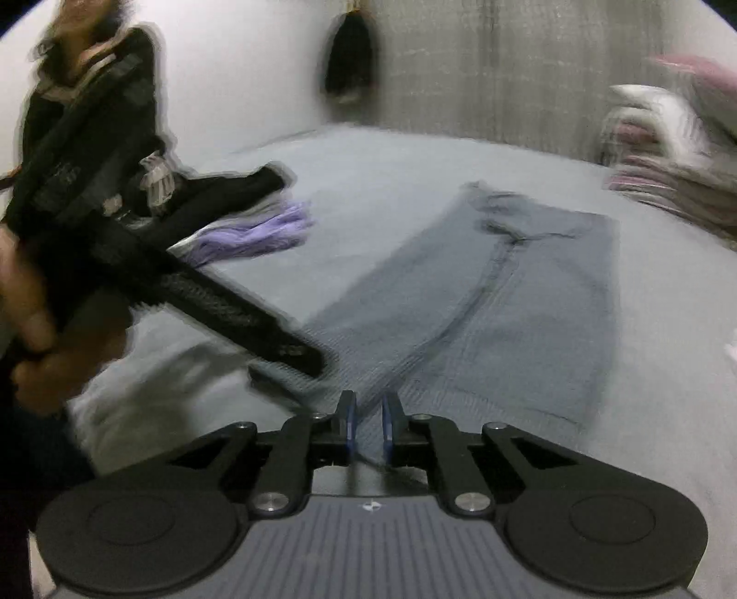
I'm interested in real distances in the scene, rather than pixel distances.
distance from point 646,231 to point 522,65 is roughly 207.4 centimeters
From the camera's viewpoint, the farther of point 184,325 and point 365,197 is point 365,197.
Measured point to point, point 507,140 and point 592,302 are 237.3 centimeters apart.
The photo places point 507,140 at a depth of 211.4 centimeters.
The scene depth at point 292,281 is 32.3 centimeters.
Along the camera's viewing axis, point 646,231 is 50.7 centimeters out.
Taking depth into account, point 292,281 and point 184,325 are 11.0 centimeters apart.
